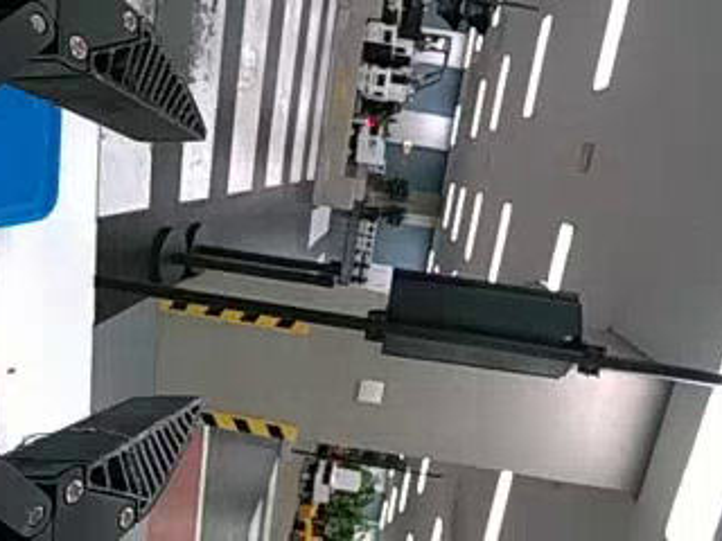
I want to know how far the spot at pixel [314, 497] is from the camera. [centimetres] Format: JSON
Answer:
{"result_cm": 839.6}
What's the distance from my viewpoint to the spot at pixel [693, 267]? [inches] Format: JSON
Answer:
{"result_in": 93.9}
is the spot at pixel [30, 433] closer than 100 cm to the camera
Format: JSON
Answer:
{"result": true}
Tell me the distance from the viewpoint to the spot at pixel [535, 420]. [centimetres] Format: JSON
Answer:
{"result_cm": 247.7}
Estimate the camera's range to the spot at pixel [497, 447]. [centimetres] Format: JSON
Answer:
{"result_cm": 251.9}
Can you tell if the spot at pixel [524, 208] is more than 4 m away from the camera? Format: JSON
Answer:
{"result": true}
